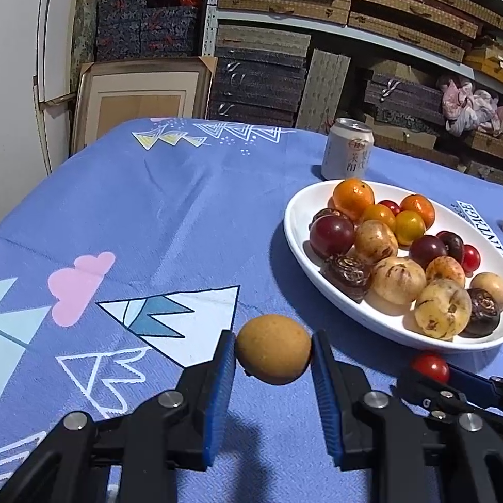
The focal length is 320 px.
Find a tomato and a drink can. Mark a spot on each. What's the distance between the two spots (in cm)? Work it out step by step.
Tomato: pixel (430, 367), depth ≈ 18.5 cm
Drink can: pixel (349, 149), depth ≈ 40.5 cm
Offset in the image plane ≈ 22.3 cm
Depth offset = 40.5 - 18.5 = 22.0 cm
Distance = sqrt(offset in the image plane^2 + depth offset^2) = sqrt(22.3^2 + 22.0^2) = 31.3 cm
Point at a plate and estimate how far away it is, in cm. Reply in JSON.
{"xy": [297, 211], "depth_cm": 30.6}
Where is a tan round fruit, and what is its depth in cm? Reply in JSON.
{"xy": [274, 357], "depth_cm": 11.2}
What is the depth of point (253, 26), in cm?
108.0
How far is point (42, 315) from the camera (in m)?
0.194
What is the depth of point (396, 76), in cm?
114.0
